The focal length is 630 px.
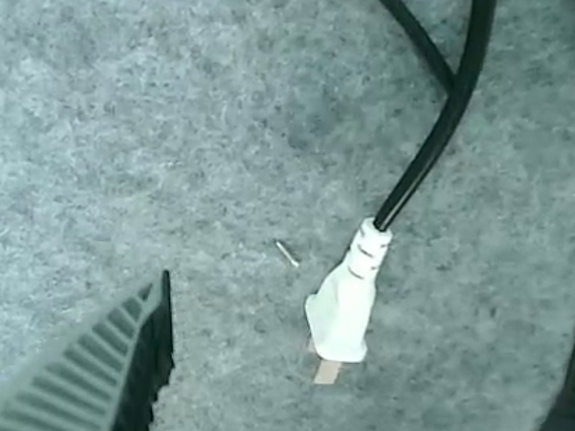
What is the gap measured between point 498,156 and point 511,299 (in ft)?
0.169

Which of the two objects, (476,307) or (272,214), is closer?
(272,214)

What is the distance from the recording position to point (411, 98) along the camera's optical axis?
0.159 m

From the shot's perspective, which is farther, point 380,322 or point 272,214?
point 380,322

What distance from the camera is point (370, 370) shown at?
0.700ft

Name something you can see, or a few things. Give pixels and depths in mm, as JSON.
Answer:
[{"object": "loose white two-prong plug", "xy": [342, 315], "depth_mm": 173}]

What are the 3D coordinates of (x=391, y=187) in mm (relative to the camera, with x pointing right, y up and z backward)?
(28, 8, -173)

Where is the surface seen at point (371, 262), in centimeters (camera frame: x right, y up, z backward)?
(2.2, -1.2, -17.0)

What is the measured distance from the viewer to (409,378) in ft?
0.712

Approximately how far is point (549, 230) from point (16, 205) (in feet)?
0.489

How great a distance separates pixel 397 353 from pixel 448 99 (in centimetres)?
9.1

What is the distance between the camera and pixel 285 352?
0.206 m

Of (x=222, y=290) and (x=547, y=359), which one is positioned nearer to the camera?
(x=222, y=290)

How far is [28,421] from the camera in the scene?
0.274 ft

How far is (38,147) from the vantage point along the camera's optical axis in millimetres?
158

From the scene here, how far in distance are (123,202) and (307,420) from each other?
107 mm

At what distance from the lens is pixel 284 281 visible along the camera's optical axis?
189 millimetres

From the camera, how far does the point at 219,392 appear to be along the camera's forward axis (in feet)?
0.706
